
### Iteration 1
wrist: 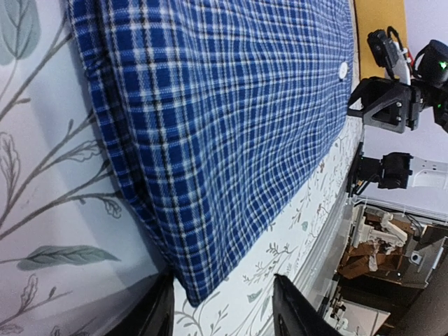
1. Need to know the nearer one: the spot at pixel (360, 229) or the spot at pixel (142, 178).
the spot at pixel (142, 178)
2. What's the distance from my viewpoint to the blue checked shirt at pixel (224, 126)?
8.1 cm

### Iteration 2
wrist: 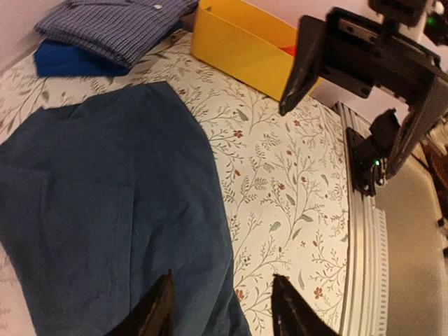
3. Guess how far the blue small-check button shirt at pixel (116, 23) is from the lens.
32.9 cm
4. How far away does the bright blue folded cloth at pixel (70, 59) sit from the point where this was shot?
31.8 cm
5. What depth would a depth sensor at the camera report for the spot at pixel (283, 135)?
45.3 cm

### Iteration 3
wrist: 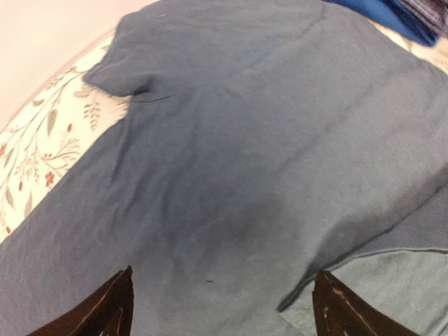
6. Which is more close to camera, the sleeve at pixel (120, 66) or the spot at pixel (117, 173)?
the spot at pixel (117, 173)
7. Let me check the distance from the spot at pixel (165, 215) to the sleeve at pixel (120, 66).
15.2 cm
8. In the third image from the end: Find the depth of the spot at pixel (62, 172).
5.6 cm
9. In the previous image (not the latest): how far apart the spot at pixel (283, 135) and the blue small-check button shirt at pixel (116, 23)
37.1 cm
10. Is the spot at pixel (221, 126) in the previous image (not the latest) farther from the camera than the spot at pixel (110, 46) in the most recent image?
yes
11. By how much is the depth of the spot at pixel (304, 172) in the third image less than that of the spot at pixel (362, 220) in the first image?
113.5 cm
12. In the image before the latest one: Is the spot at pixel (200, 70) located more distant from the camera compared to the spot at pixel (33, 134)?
yes
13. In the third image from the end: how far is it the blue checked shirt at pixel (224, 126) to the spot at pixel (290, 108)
5.0 cm
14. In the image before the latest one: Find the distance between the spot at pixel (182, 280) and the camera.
21.7 cm
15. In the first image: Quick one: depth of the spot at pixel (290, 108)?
11.5 cm
